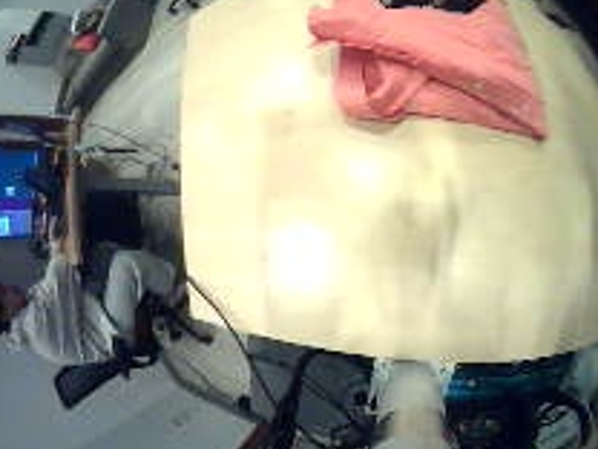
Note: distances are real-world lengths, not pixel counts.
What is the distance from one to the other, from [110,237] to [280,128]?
6.042ft

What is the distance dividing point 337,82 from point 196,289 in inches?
16.55

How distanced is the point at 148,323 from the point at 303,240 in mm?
1211

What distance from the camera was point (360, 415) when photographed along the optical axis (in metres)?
0.419

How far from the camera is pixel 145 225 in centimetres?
162.0

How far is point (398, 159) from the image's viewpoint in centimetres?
26.4

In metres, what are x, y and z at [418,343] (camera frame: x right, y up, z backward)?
(0.170, -0.157, -0.252)

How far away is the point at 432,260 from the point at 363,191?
123mm

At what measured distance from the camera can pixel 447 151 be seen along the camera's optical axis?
24.2 centimetres

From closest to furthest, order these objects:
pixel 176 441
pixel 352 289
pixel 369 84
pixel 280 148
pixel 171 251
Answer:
1. pixel 369 84
2. pixel 352 289
3. pixel 280 148
4. pixel 176 441
5. pixel 171 251

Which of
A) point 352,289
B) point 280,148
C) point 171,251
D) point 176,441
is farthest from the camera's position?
point 171,251

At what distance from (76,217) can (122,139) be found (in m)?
1.856

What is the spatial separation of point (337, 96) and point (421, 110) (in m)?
0.103

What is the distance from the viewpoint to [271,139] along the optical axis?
32.3 centimetres

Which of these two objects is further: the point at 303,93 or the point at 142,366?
the point at 142,366

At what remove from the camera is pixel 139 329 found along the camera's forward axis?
89.6 cm

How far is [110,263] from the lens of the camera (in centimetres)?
91.7

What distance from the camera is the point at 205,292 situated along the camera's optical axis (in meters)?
0.380

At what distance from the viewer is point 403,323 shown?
10.26 inches

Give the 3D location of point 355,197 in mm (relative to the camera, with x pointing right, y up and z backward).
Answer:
(74, 36, -283)

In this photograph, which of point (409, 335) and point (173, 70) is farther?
point (173, 70)

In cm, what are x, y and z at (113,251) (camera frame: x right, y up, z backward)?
(-108.4, -13.2, -97.4)

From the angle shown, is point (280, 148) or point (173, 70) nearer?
point (280, 148)
